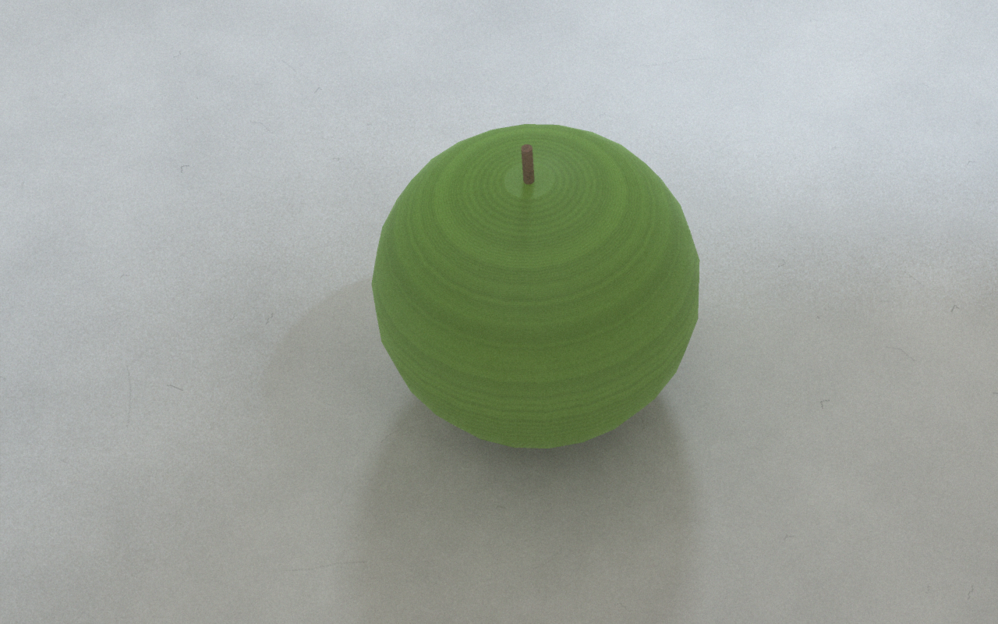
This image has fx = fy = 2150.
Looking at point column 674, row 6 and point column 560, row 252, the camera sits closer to point column 560, row 252.
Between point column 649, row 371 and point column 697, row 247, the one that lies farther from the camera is point column 697, row 247.
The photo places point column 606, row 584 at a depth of 49cm.
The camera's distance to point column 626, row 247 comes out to 47cm.
